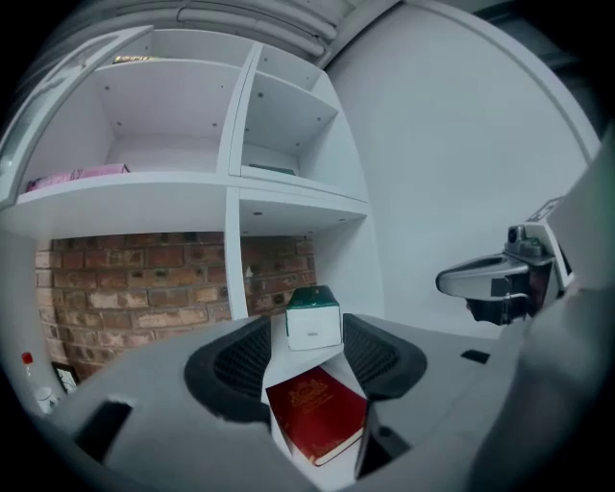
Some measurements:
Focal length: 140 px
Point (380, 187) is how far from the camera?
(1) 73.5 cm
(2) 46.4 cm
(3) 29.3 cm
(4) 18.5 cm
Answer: (3)
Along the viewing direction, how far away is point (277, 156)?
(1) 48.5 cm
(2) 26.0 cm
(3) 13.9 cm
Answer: (1)
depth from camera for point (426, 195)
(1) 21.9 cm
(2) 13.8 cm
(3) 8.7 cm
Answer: (1)
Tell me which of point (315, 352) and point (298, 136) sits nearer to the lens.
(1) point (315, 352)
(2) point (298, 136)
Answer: (1)
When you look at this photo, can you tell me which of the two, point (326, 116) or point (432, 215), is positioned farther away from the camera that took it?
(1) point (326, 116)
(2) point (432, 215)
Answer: (1)
